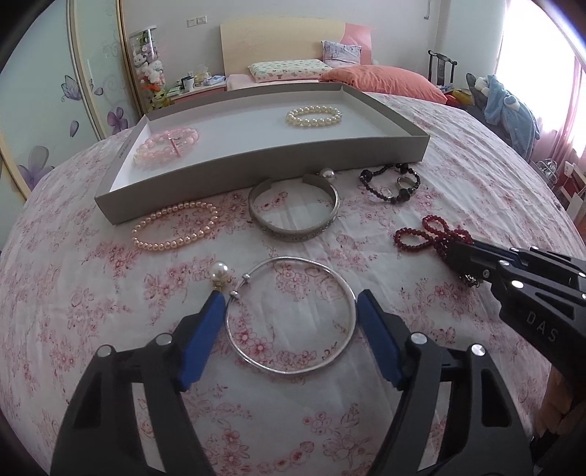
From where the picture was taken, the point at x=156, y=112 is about 10.0 inches away.
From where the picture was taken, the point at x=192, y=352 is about 2.7 inches away.
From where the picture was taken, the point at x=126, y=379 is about 2.0 inches away.
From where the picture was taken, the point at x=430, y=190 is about 7.3 inches away.
